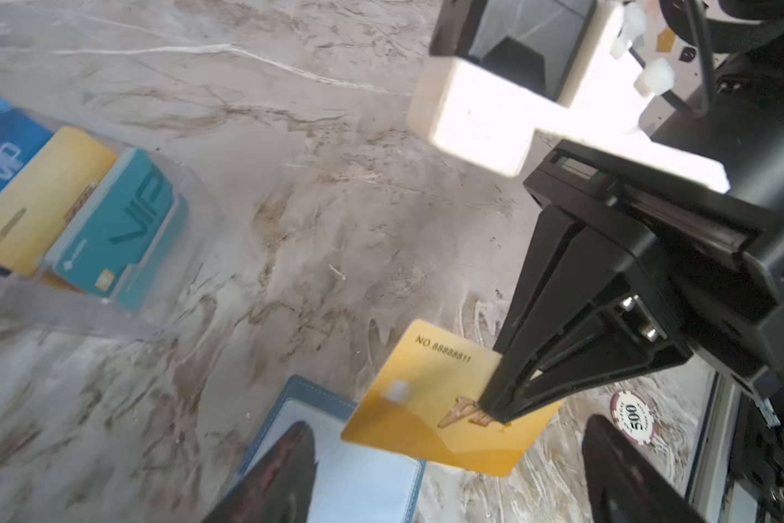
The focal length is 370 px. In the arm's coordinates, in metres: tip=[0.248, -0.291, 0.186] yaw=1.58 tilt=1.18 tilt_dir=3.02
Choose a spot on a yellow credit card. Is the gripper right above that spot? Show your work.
Yellow credit card: pixel (428, 428)
Spot straight below the gripper: (358, 516)
Error right in the image ≈ 0.010 m
Error up in the image ≈ 0.018 m
Image right, in the arm's axes = (cos(yaw), sin(yaw)) = (cos(1.58), sin(1.58)) = (-0.009, 1.000)
Image up, in the arm's axes = (-sin(yaw), cos(yaw)) = (-1.000, -0.009)
Move = error right * image right + error up * image up = 0.010 * (-0.009, 1.000) + 0.018 * (-1.000, -0.009) = (-0.018, 0.010) m
Target = tip + move = (0.248, -0.291) + (-0.018, 0.010) = (0.230, -0.281) m
Length of the move = sqrt((-0.018)^2 + 0.010^2) = 0.021 m
Lined up (within 0.02 m)? 0.021 >= 0.02, so no
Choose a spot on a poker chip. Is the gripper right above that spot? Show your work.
Poker chip: pixel (631, 413)
Spot straight below the gripper: (358, 516)
Error right in the image ≈ 0.219 m
Error up in the image ≈ 0.070 m
Image right, in the arm's axes = (cos(yaw), sin(yaw)) = (cos(1.58), sin(1.58)) = (-0.009, 1.000)
Image up, in the arm's axes = (-sin(yaw), cos(yaw)) = (-1.000, -0.009)
Move = error right * image right + error up * image up = 0.219 * (-0.009, 1.000) + 0.070 * (-1.000, -0.009) = (-0.072, 0.218) m
Target = tip + move = (0.248, -0.291) + (-0.072, 0.218) = (0.176, -0.073) m
Length of the move = sqrt((-0.072)^2 + 0.218^2) = 0.230 m
Lined up (within 0.02 m)? 0.230 >= 0.02, so no
